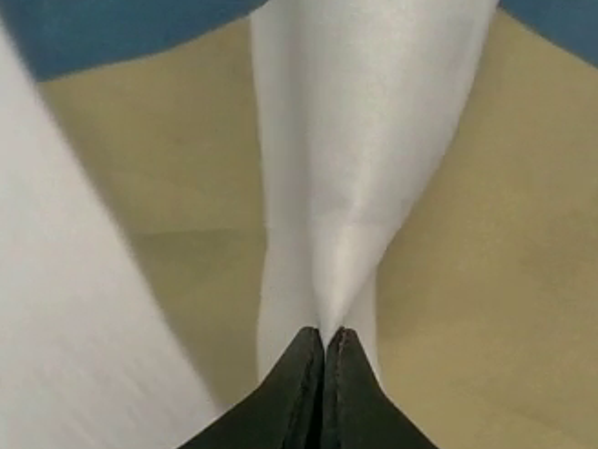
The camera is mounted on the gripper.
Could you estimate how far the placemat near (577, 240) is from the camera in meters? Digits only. 0.232
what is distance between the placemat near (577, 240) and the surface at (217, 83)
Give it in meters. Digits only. 0.133
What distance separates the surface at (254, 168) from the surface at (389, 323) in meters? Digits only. 0.068
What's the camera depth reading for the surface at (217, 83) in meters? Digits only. 0.251
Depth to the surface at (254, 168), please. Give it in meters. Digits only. 0.241
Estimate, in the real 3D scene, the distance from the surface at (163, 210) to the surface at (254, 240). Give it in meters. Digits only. 0.033
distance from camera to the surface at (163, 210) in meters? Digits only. 0.242
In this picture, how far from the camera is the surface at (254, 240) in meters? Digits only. 0.235
